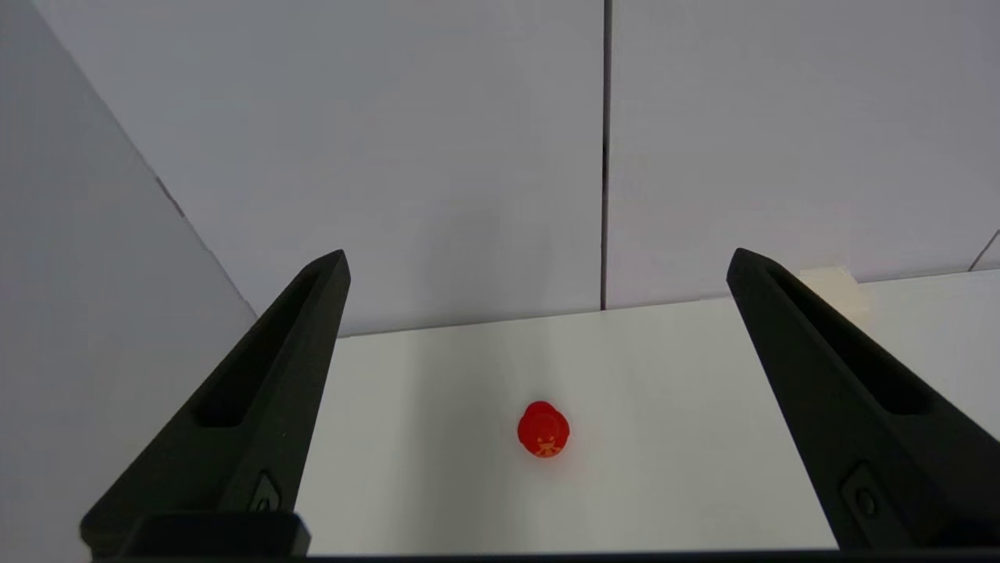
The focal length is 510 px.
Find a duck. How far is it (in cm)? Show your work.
Location: (544, 428)
Opposite edges: (524, 412), (562, 450)
Apparent size = sqrt((562 - 524)**2 + (450 - 412)**2) = 54 px
Actual size ~ 4.7 cm
Distance from the camera = focal length * actual size / apparent size = 510 * 4.7 / 54 = 44.4 cm
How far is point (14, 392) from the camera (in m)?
0.29
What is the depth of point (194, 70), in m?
0.37
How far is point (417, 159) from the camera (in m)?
0.44
